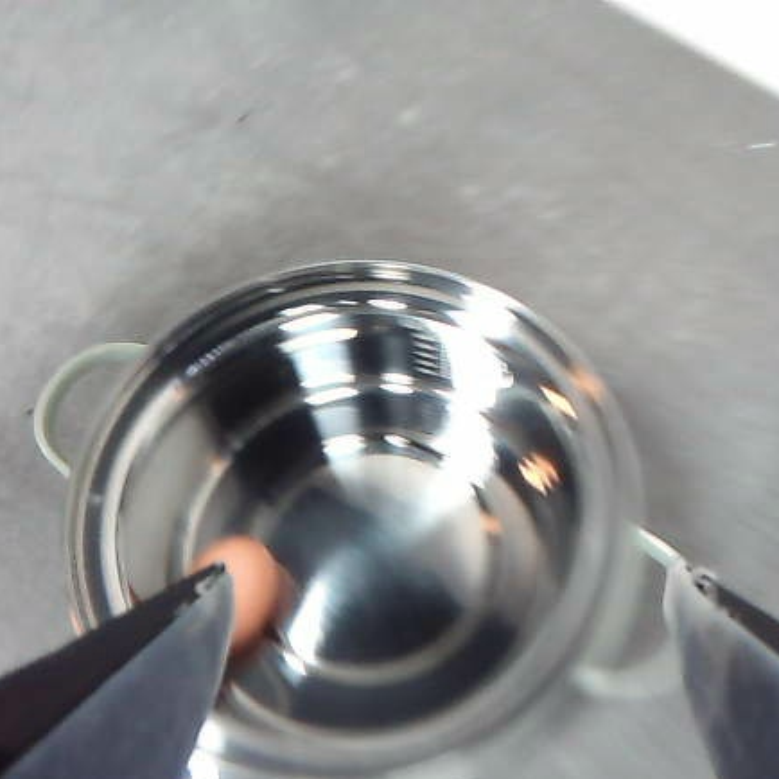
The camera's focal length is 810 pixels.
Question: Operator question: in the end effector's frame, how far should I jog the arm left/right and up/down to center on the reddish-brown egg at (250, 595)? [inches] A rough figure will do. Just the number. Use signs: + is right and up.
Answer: -4, -5

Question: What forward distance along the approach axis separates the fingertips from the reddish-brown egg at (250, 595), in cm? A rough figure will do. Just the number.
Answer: 22

